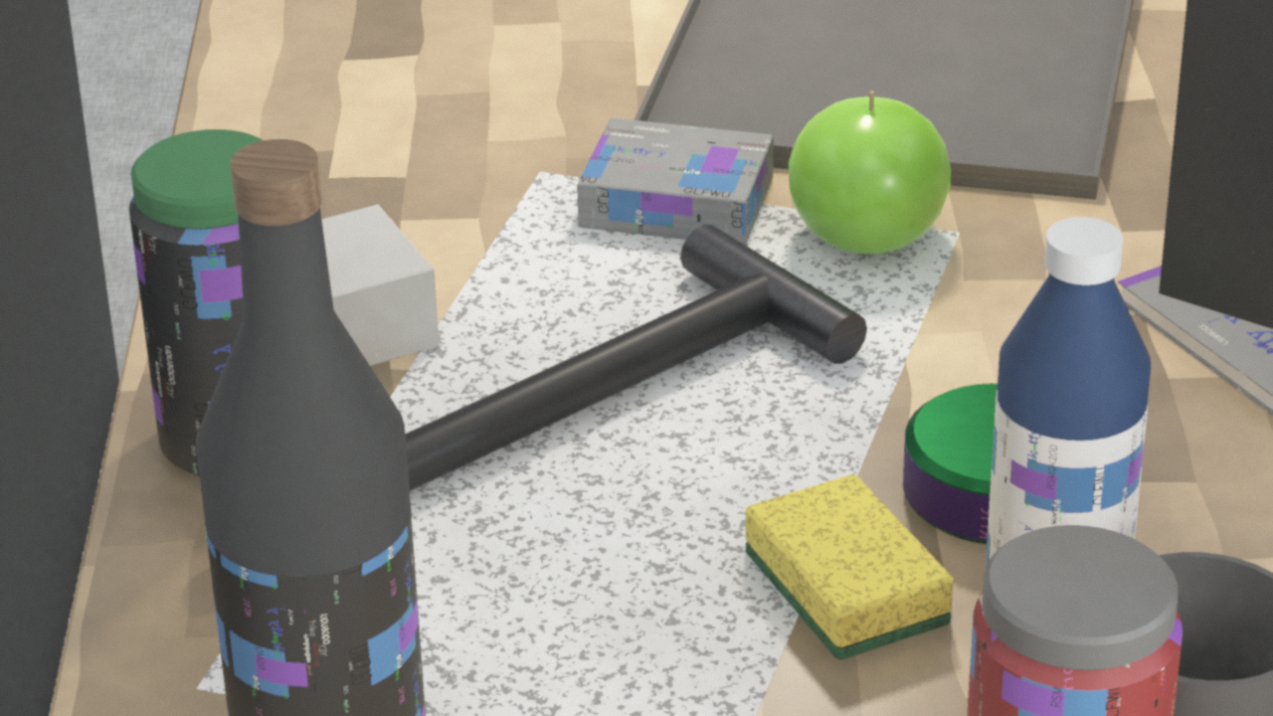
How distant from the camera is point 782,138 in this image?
1.633 meters

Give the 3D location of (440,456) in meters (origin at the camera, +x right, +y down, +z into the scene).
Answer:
(-0.090, 0.045, 1.365)

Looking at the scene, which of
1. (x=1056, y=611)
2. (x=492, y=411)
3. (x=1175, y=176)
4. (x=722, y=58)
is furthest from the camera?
(x=722, y=58)

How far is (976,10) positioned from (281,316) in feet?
2.642

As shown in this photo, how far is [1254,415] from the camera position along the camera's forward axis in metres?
1.413

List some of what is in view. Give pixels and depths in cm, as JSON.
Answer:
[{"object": "sponge", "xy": [848, 566], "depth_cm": 127.9}, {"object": "box", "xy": [674, 179], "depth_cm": 155.0}]

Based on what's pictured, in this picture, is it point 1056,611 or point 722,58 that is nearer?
point 1056,611

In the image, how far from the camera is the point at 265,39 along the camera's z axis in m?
1.746

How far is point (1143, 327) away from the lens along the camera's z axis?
4.847 ft

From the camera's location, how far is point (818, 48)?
1719 mm

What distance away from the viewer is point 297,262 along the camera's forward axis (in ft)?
3.389

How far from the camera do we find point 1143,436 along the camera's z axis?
4.014 feet

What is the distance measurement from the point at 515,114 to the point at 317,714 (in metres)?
0.616

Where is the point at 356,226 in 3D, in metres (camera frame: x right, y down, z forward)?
(-0.139, -0.065, 1.481)

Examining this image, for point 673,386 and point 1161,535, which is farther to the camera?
point 673,386

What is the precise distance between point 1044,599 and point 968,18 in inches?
28.97

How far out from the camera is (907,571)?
4.185ft

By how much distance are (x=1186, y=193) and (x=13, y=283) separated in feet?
4.478
